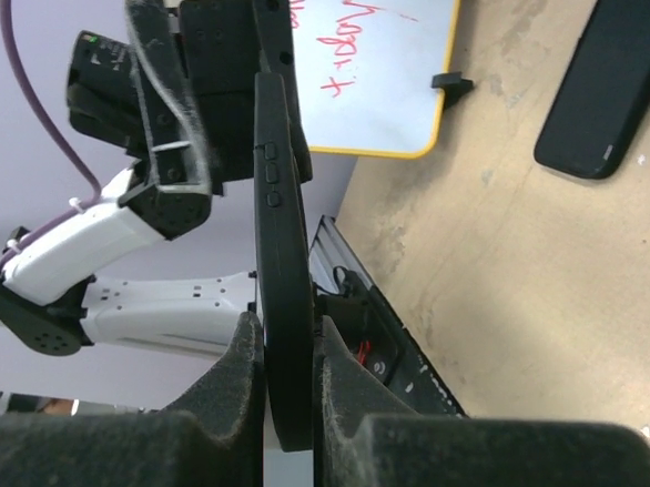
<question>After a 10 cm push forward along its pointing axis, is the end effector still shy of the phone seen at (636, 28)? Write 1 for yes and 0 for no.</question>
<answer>1</answer>
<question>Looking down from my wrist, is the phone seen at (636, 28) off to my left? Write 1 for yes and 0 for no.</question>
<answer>0</answer>
